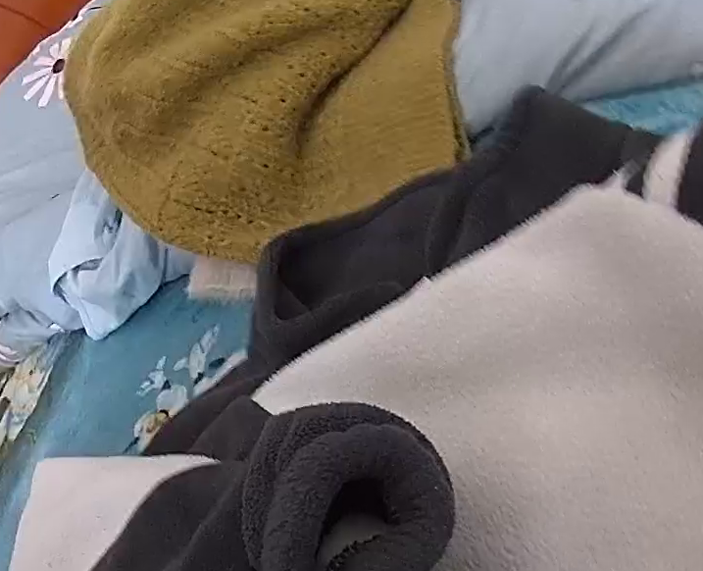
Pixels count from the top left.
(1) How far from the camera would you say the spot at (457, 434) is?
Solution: 16 centimetres
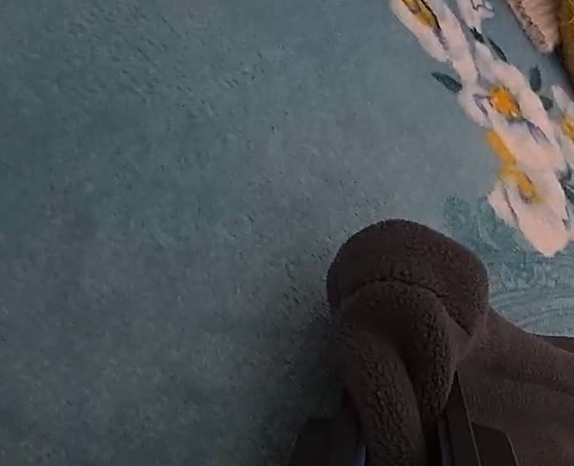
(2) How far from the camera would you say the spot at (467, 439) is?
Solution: 9 centimetres
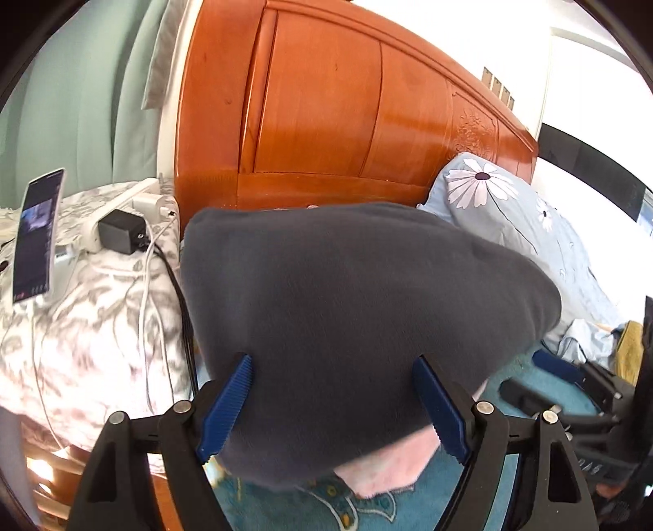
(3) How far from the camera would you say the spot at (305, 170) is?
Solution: 51 centimetres
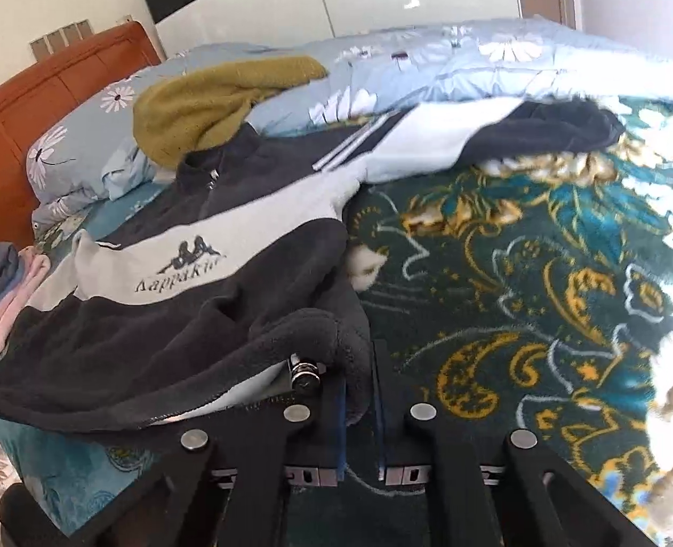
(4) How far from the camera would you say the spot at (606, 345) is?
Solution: 15 centimetres
